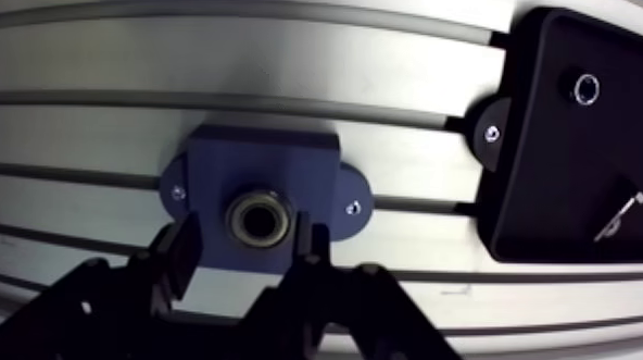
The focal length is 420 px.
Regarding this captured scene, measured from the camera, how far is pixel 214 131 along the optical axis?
0.679 feet

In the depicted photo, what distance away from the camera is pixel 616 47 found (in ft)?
0.632

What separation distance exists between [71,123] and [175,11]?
9.2 centimetres

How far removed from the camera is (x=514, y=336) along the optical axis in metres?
0.283

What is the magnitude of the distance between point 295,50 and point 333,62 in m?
0.020

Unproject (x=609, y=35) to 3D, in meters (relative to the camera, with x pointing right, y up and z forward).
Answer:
(0.166, 0.084, 0.188)

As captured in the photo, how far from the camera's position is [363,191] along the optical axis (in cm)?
22.3

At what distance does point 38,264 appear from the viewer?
25.4 cm

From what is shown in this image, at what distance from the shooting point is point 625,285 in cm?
26.8

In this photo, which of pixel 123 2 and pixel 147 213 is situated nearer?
pixel 123 2

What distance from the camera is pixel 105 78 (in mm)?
203

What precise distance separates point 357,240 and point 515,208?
9.9 centimetres

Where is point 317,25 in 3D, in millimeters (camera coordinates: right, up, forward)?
(-2, 76, 196)

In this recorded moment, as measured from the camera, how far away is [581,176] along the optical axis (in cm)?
22.6

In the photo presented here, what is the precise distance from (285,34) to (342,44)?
2.9 centimetres

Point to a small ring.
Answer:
(585, 88)

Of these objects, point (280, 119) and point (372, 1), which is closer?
point (372, 1)

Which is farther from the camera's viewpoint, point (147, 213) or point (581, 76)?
point (147, 213)
